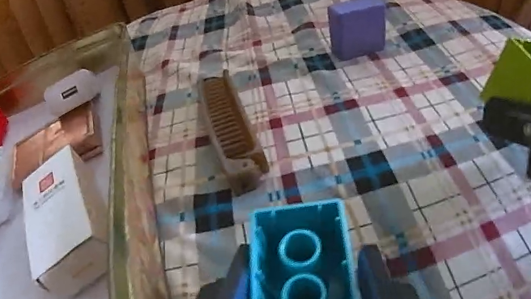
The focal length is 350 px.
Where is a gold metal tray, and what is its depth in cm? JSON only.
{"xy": [140, 298], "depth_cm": 10.5}
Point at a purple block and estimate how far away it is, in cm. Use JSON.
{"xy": [357, 21], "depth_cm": 22.4}
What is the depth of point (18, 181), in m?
0.17
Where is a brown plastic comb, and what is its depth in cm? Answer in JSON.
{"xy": [243, 161], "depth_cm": 16.9}
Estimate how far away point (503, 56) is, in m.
0.14
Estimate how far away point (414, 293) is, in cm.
9.1
